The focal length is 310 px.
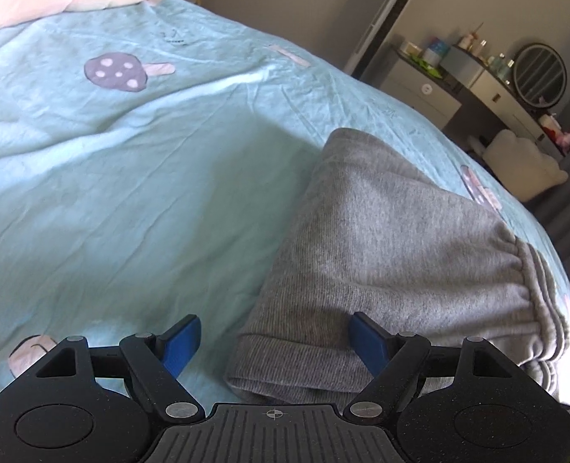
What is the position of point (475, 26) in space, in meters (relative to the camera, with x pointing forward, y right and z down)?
(1.253, 1.087, -1.172)

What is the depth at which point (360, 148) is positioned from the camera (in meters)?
0.24

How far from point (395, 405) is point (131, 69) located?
0.38 meters

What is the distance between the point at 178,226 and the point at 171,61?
0.27 metres

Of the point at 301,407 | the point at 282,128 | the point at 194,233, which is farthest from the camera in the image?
the point at 282,128

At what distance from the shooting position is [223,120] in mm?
292

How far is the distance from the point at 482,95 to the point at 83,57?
161.4 centimetres

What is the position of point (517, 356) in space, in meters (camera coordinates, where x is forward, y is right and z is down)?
(0.162, 0.164, 0.085)

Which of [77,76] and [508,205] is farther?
[508,205]

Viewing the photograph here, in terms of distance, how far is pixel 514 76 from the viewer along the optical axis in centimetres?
133.4

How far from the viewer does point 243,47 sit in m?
0.45

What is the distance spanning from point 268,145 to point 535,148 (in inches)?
58.14

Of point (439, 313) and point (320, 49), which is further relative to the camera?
point (320, 49)

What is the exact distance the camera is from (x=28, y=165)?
0.17 m

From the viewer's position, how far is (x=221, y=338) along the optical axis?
0.539 ft

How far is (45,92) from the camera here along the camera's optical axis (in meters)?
0.22

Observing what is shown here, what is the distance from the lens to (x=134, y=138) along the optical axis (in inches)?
9.08

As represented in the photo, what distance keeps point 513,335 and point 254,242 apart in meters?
0.19

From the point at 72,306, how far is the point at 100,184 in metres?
0.09

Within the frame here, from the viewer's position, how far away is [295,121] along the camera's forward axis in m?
0.35

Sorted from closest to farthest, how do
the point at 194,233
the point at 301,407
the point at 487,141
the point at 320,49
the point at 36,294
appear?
the point at 301,407 < the point at 36,294 < the point at 194,233 < the point at 487,141 < the point at 320,49

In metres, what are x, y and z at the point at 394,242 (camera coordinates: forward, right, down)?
(0.181, 0.066, 0.006)

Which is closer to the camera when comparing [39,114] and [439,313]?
[439,313]
